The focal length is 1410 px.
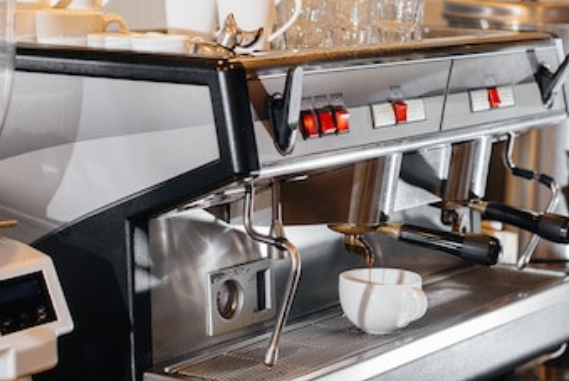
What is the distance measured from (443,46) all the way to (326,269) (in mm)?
317

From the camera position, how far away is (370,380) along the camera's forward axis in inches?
61.0

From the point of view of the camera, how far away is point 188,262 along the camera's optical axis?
5.12 feet

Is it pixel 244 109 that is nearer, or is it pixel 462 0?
pixel 244 109

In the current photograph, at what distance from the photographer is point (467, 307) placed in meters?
1.77

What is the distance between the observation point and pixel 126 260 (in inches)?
58.3

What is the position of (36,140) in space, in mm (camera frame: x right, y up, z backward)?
(-272, 55, -1564)

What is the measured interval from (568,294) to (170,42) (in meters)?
0.69

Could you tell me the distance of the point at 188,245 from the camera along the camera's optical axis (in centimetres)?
156

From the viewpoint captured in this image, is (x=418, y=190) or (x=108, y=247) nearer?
(x=108, y=247)

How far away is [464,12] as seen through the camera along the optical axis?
2497mm

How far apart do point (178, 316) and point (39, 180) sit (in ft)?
0.70

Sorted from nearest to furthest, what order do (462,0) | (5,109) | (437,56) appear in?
(5,109) < (437,56) < (462,0)

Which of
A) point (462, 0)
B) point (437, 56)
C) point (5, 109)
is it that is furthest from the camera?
point (462, 0)

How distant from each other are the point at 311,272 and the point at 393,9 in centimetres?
37

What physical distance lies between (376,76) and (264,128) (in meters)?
0.22

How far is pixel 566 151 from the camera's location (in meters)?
2.48

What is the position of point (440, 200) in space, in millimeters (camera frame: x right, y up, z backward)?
(205, -13, -1851)

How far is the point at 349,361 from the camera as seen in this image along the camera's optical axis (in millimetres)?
1532

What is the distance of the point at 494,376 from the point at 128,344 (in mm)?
539

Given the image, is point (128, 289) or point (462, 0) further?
point (462, 0)

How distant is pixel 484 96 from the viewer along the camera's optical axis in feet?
5.75

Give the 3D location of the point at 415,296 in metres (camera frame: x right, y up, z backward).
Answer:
(0.15, -0.12, -1.62)
